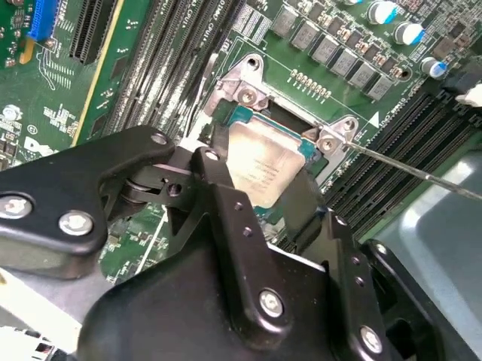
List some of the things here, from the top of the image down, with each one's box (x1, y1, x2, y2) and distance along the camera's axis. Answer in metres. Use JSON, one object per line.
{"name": "blue connector", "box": [28, 0, 59, 41], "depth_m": 0.120}
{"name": "green motherboard", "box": [0, 0, 482, 283], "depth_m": 0.139}
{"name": "black expansion slot", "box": [69, 0, 116, 65], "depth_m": 0.119}
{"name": "black expansion slot", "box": [104, 0, 177, 135], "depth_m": 0.125}
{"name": "silver capacitor", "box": [420, 57, 448, 79], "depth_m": 0.128}
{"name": "black expansion slot", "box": [325, 81, 477, 238], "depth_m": 0.145}

